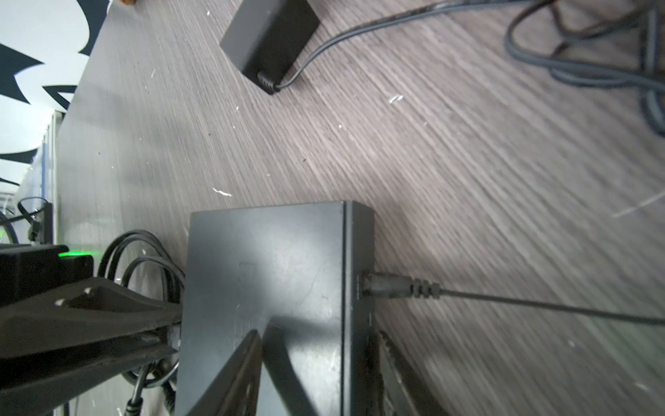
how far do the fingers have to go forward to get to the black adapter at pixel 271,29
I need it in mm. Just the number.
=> 86
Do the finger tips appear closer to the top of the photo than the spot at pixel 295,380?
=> yes
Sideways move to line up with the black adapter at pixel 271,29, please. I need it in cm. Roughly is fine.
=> left by 2
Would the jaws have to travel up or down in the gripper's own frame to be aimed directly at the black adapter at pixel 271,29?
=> up
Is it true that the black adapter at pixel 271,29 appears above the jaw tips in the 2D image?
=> yes
